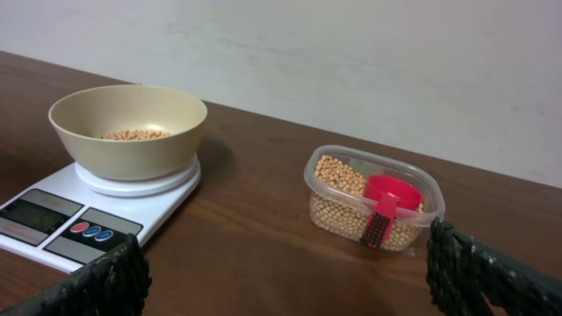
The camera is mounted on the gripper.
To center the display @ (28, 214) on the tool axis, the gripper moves 25.0 centimetres left and 9.8 centimetres down.
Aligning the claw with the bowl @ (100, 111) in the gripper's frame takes 23.4 centimetres left and 2.8 centimetres down.
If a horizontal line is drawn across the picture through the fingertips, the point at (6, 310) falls below it.
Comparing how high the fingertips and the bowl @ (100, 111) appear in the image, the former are lower.
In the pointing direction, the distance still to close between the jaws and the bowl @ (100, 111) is 28.8 centimetres.
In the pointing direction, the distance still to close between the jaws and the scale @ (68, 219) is 15.8 centimetres.
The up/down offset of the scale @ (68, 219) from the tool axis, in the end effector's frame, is 10.3 centimetres down.
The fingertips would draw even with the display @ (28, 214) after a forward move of 15.8 centimetres.
